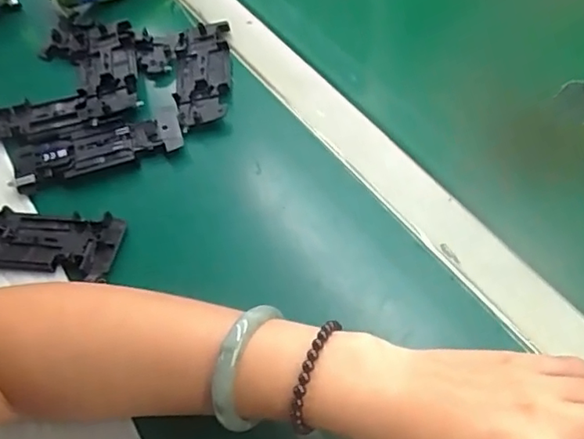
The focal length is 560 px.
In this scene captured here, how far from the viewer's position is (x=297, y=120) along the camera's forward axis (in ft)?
1.502

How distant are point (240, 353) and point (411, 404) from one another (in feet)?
0.284

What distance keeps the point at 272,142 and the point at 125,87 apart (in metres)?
0.129

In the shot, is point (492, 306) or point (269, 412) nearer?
point (269, 412)

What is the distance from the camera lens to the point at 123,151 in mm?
451

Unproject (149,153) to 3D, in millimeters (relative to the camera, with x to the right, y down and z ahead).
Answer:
(-108, -51, 454)

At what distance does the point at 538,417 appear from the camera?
0.742ft

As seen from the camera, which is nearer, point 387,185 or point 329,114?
point 387,185

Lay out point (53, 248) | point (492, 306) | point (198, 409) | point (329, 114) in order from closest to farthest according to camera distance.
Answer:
1. point (198, 409)
2. point (492, 306)
3. point (53, 248)
4. point (329, 114)

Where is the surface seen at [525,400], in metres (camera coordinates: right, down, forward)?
(0.104, 0.081, 0.233)

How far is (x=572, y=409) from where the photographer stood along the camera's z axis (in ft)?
0.764

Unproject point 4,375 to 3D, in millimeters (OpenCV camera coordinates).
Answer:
(-146, 81, 306)

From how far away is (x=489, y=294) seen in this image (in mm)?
353

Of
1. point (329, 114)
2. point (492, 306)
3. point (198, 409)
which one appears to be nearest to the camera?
point (198, 409)

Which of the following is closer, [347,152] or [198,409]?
[198,409]

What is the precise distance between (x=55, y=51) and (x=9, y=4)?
0.302 ft

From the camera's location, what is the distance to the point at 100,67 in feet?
1.681

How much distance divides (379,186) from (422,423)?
0.701 feet

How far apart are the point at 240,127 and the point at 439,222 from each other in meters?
0.181

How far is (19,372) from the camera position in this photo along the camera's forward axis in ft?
1.000

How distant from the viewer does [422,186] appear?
1.339 ft

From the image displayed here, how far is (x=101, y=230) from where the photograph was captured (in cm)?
41.7

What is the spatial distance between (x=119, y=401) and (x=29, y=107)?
0.301 m
